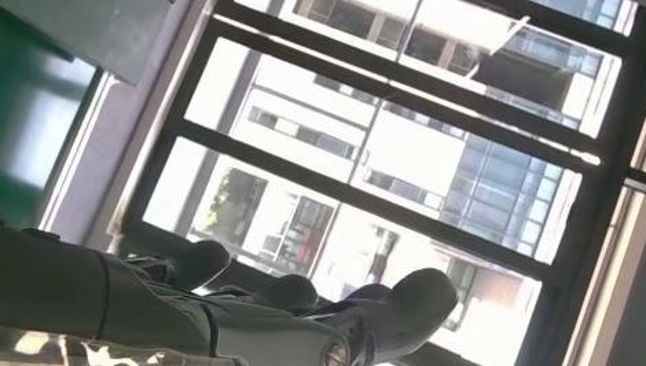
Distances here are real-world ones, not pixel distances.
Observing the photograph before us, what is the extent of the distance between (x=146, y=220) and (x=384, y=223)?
112.6 cm

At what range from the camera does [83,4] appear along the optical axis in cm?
60.0

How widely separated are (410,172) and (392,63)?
1.696 ft

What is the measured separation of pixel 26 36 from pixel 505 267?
2.337 metres

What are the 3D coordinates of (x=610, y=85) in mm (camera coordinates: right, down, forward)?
(1260, -428, 2622)

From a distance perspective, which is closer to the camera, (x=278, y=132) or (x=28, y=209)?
(x=28, y=209)

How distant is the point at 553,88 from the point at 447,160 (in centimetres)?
56.5

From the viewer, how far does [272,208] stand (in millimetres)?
2776

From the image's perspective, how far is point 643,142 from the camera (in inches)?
99.96

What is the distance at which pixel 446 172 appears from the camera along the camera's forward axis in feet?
8.817

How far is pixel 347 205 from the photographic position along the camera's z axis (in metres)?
2.725

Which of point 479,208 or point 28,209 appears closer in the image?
point 28,209

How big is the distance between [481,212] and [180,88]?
153.4 cm

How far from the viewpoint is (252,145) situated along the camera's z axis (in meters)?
2.816

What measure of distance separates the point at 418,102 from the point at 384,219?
0.559 m

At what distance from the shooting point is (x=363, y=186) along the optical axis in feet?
8.958

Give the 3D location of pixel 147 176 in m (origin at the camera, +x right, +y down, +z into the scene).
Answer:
(-0.849, -0.032, 2.833)

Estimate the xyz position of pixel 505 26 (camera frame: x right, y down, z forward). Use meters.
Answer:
(0.835, -0.719, 2.713)

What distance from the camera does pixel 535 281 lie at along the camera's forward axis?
2.577 meters

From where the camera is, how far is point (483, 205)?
2.651 m

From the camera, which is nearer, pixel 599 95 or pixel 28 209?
pixel 28 209
